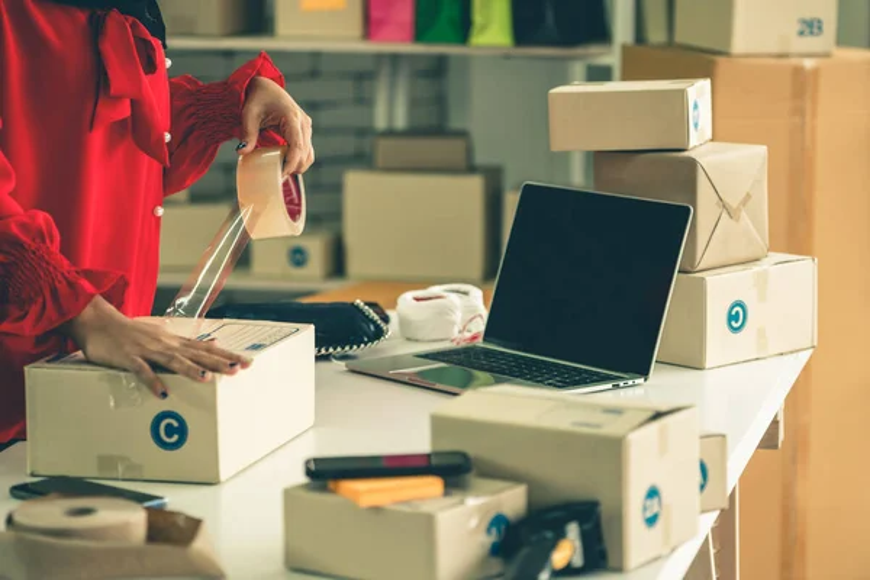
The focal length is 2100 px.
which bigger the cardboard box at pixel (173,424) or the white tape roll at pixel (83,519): the cardboard box
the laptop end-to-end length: 0.38 m
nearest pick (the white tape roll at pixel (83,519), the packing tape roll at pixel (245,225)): the white tape roll
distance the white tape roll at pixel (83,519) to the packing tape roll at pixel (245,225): 0.62 m
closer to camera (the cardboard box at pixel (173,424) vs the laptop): the cardboard box
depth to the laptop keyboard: 2.47 m
